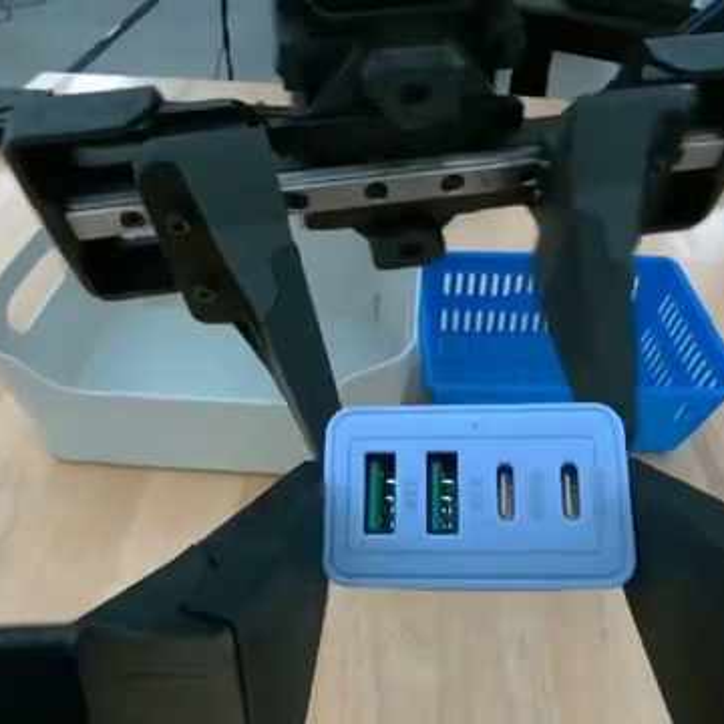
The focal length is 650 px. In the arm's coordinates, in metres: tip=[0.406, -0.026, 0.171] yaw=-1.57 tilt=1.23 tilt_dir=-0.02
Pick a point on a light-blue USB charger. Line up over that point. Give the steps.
Light-blue USB charger: at (481, 495)
Where the gripper would land: (465, 482)
Gap right in the picture ≈ 0.001 m
Gap up in the picture ≈ -0.011 m
Picture right, in the arm's axes = (cos(yaw), sin(yaw)) = (cos(-1.57), sin(-1.57)) = (0.001, -1.000)
Picture up, in the arm's axes = (-sin(yaw), cos(yaw)) = (1.000, 0.001)
Move = gap right · picture right + gap up · picture up = 0.001 · (0.001, -1.000) + (-0.011) · (1.000, 0.001) = (-0.011, -0.001) m
Target = tip + move = (0.406, -0.026) + (-0.011, -0.001) = (0.395, -0.027) m
Length of the move = √((-0.011)² + (-0.001)²) = 0.011 m
Lined up to begin with (within 0.02 m)? 0.011 < 0.02, so yes
